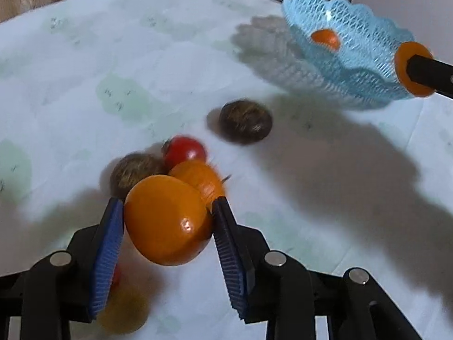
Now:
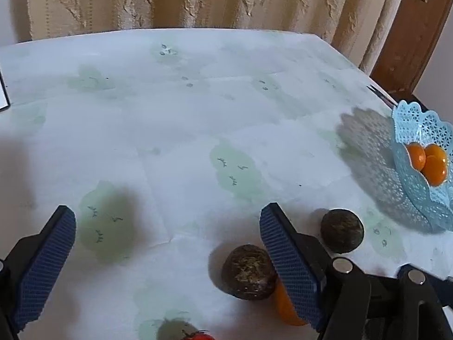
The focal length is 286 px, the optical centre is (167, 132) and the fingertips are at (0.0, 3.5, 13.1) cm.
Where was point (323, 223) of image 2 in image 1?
[220, 120]
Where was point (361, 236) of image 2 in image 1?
[268, 121]
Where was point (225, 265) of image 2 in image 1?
[111, 177]
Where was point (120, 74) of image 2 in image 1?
[17, 54]
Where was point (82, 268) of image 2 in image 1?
out of view
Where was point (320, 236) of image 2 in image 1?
[219, 132]
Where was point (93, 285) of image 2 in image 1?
[0, 228]
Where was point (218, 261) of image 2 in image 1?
[106, 176]
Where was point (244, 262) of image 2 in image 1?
[124, 168]
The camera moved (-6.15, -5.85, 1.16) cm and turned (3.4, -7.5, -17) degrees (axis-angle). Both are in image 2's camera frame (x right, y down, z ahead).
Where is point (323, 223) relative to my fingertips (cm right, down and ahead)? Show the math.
In image 1: (220, 120)
Lens distortion: too large to triangulate
Depth ≈ 20.8 cm
Right of the camera ≈ 13.3 cm
Down from the camera ≈ 7.8 cm
From the fingertips = (right, down, depth) - fingertips = (13.3, 7.8, 20.8) - (0.0, 3.5, 13.1) = (13.3, 4.3, 7.7) cm
Would the fingertips close on that exact spot? no
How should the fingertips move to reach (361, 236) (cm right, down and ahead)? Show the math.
In image 1: (268, 121)
Lens distortion: too large to triangulate
Depth ≈ 18.8 cm
Right of the camera ≈ 16.3 cm
Down from the camera ≈ 8.8 cm
From the fingertips = (right, down, depth) - fingertips = (16.3, 8.8, 18.8) - (0.0, 3.5, 13.1) = (16.3, 5.3, 5.7) cm
Would the fingertips close on that exact spot? no
